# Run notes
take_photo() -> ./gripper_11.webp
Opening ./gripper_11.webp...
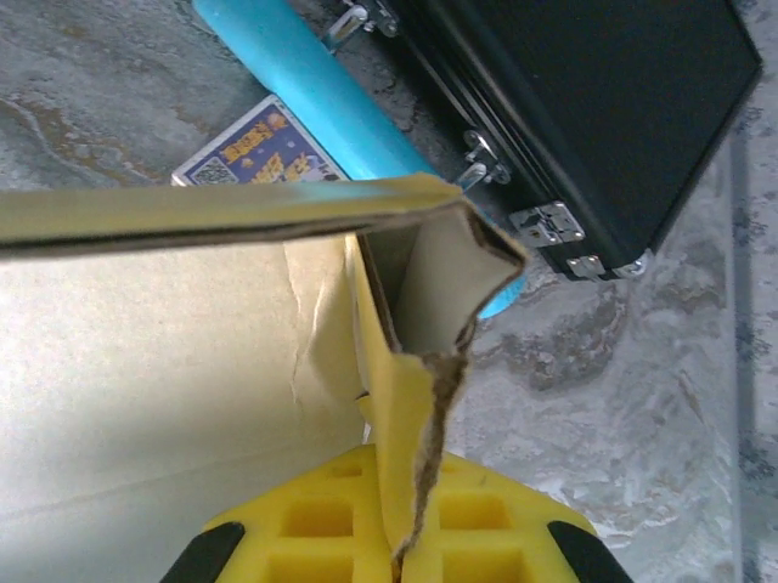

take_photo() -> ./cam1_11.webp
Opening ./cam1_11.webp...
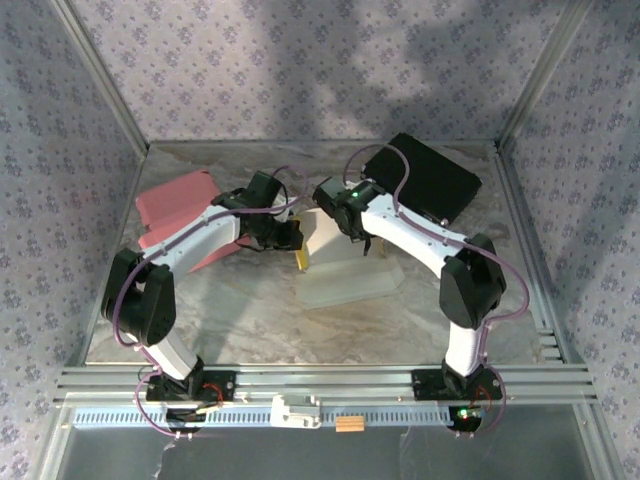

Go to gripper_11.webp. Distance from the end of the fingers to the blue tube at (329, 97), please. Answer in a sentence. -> The gap is 172 mm.
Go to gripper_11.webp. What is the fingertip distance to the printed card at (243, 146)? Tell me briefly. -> roughly 163 mm
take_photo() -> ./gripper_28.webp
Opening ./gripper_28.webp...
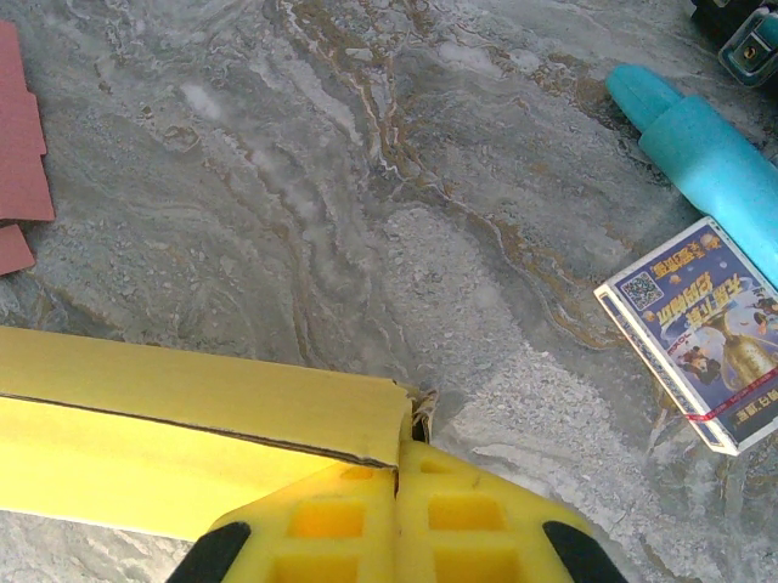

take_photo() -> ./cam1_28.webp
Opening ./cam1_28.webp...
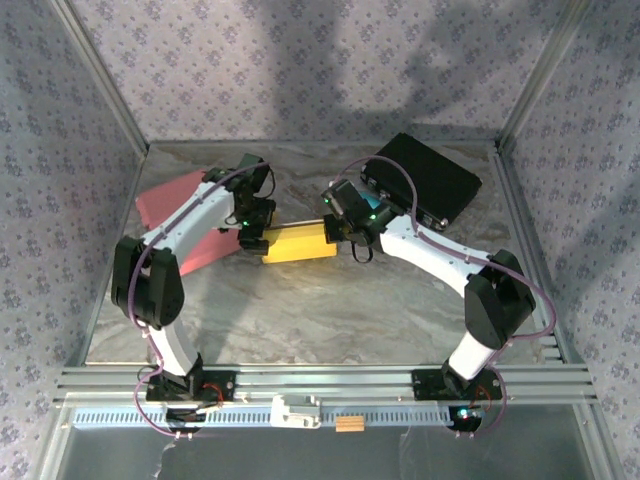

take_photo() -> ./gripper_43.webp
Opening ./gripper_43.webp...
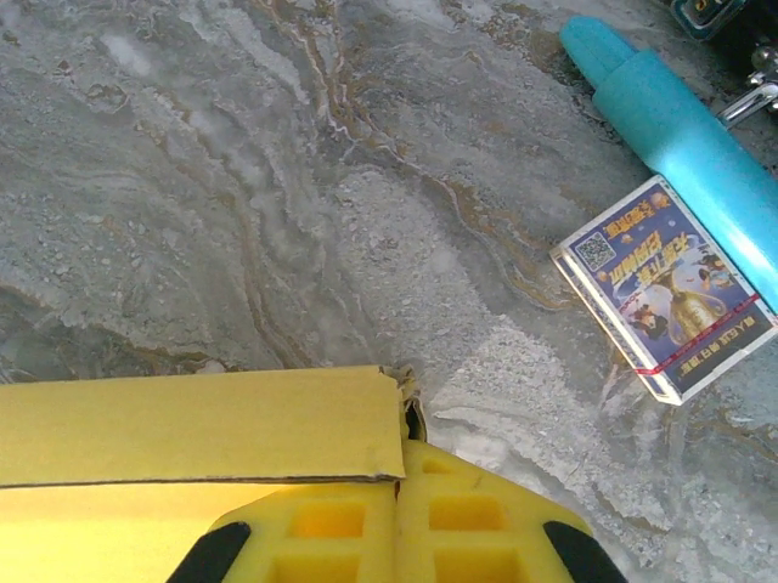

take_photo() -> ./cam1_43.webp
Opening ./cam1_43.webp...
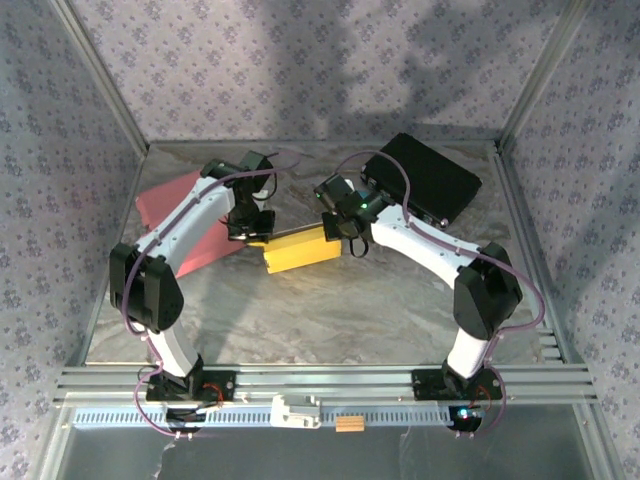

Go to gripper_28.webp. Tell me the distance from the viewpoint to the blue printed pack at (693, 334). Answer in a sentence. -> It's 206 mm away.
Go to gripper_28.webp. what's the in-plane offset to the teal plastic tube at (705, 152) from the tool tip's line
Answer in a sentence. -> Shift 141 mm to the right and 39 mm up.
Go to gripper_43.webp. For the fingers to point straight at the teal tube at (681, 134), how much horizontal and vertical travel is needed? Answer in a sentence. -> You'd go 128 mm to the right and 46 mm up.
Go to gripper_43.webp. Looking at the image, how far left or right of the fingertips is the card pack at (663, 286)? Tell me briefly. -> 122 mm to the right, roughly.
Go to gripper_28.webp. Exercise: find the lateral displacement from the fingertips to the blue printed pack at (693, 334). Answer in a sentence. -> It's 132 mm to the right.
